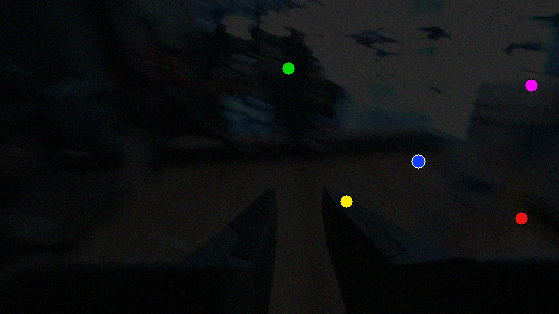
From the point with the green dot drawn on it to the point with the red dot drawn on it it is 44.4 cm.
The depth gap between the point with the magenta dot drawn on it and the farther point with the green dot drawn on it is 11.8 cm.
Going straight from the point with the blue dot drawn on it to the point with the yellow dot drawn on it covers 61.4 cm.
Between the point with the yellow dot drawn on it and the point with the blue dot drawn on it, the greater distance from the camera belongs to the point with the blue dot drawn on it.
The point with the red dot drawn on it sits 44.3 cm from the camera.
